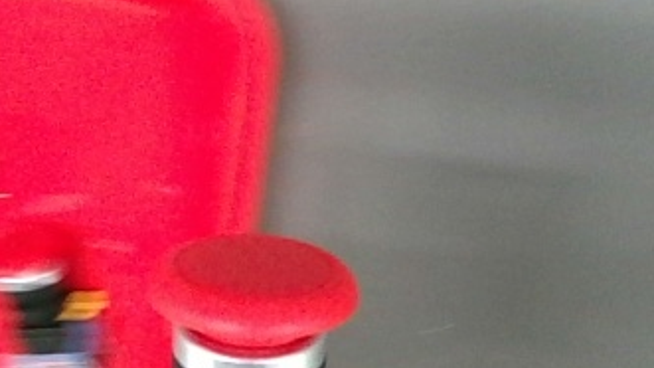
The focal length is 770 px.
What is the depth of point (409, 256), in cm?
33.8
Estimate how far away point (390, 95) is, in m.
0.306
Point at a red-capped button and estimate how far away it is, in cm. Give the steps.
Position in the image: (257, 293)
Endpoints: (153, 293), (356, 293)
Apparent span = 356 − 153 = 203 px
Actual span ≈ 3.8 cm
Distance from the camera = focal length × actual span ÷ apparent span = 770 × 3.8 ÷ 203 = 14.4 cm
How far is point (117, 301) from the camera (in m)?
0.357
